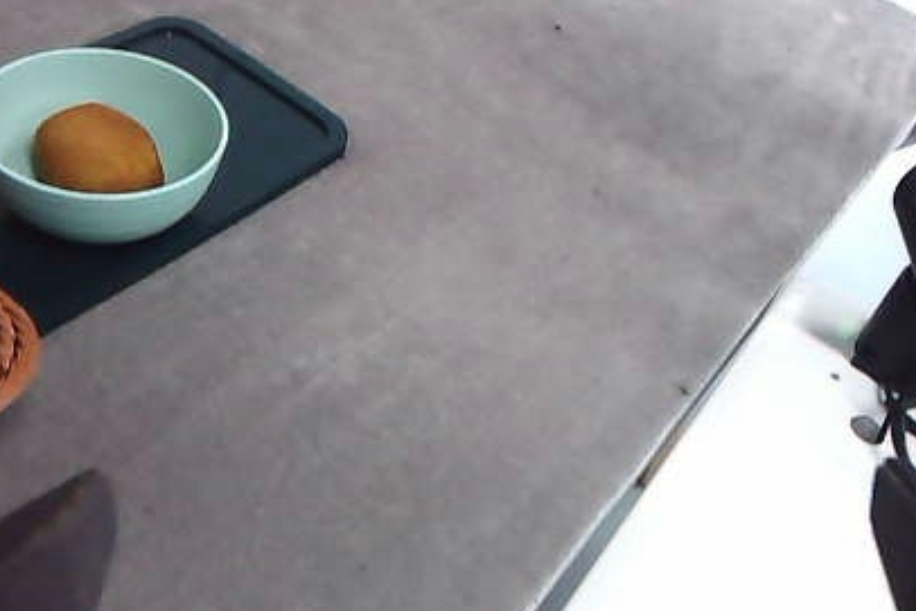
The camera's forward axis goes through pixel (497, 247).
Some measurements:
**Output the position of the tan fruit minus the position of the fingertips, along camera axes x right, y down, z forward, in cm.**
(-19.9, -8.0, 39.0)

